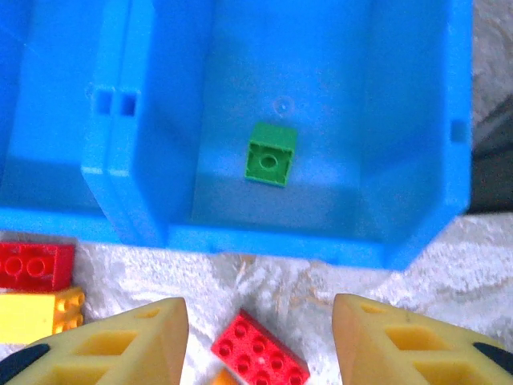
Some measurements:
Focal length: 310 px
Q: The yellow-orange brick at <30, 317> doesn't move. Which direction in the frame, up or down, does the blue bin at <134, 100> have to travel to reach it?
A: down
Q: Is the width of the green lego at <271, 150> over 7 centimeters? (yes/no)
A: no
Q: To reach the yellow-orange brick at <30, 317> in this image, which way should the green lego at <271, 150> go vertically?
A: down
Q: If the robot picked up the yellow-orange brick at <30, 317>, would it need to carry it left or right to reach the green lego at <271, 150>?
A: right
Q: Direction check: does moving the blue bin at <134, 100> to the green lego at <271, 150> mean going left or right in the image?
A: right
